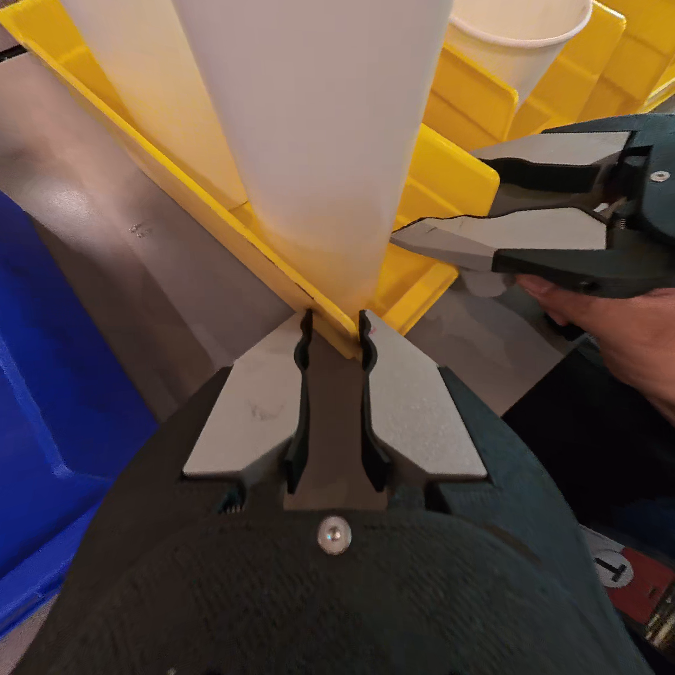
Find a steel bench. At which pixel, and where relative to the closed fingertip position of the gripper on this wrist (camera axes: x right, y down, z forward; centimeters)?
(153, 255), offset (-15.2, -5.3, 8.1)

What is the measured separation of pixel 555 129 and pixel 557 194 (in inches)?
1.34

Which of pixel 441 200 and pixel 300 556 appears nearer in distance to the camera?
pixel 300 556

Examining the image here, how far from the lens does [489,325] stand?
0.220 meters

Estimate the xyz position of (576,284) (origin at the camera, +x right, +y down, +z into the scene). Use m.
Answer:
(0.103, -0.023, 0.122)

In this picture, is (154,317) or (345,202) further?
(154,317)

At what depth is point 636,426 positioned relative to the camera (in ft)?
1.132

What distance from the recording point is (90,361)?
16.8 centimetres

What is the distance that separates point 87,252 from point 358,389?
24.8cm

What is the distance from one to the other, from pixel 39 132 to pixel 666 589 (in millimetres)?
656

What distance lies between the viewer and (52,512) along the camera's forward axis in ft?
0.575

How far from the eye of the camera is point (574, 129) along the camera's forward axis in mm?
149

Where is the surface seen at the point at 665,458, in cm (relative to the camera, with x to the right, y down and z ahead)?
(38.2, 14.1, 33.0)

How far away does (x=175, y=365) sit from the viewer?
207 millimetres

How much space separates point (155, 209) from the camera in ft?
0.814

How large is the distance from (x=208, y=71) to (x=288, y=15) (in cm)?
3.7

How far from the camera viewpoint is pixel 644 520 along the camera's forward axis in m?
0.281

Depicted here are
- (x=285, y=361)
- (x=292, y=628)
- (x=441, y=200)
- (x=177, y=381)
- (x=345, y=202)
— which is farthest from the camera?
(x=177, y=381)
